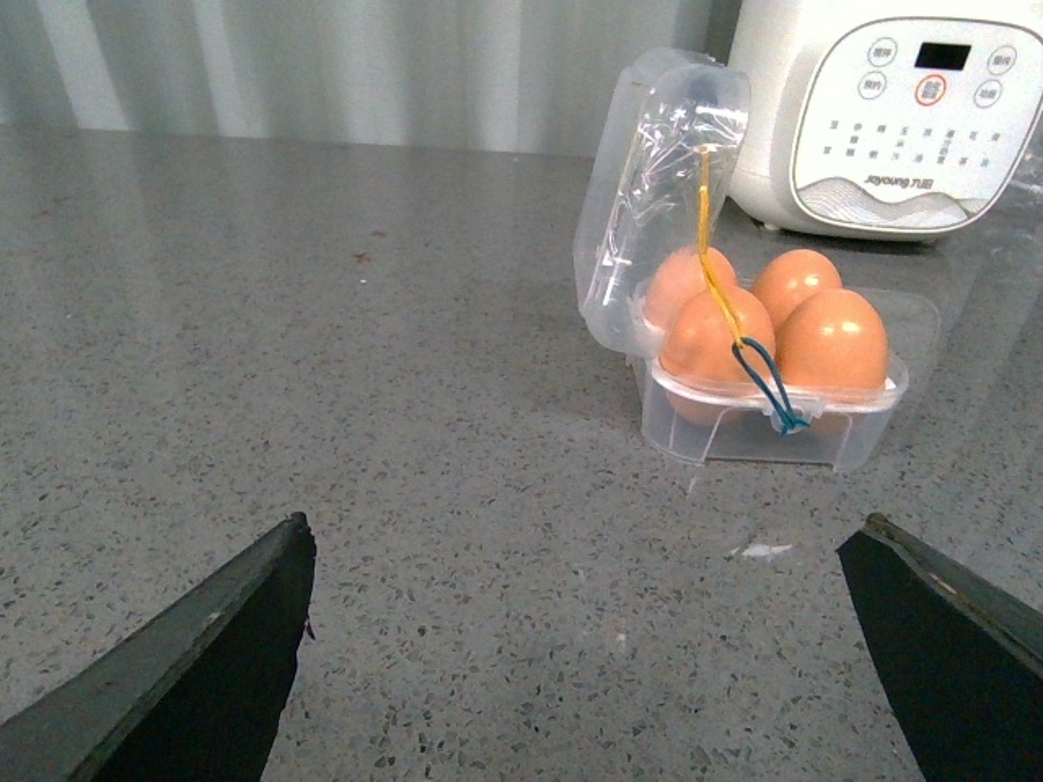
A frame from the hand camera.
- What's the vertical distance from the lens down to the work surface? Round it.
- The camera is at 6 inches.
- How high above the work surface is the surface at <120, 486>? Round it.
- Its height is 0 inches.
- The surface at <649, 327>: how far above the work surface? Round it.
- It's 2 inches up.
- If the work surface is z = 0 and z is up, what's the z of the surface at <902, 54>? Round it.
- Its height is 5 inches.
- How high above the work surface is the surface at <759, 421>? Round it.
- It's 1 inch up.
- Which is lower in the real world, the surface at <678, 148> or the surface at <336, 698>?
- The surface at <336, 698> is lower.
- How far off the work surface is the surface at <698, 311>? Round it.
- It's 2 inches up.
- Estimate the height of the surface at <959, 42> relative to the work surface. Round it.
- It's 6 inches up.
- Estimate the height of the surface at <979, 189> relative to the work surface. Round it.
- Its height is 2 inches.
